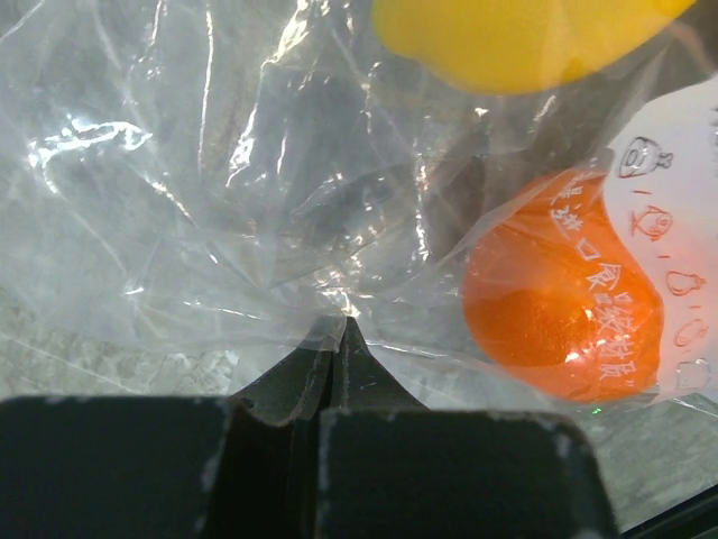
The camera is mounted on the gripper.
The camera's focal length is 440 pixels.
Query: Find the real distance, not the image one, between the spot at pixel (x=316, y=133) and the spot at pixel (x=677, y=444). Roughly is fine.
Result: approx. 266 mm
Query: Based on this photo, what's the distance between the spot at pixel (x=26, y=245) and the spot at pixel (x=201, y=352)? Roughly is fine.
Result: approx. 86 mm
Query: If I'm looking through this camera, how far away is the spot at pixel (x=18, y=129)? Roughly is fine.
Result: approx. 158 mm
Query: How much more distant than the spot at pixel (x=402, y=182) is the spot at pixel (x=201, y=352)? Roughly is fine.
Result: approx. 42 mm
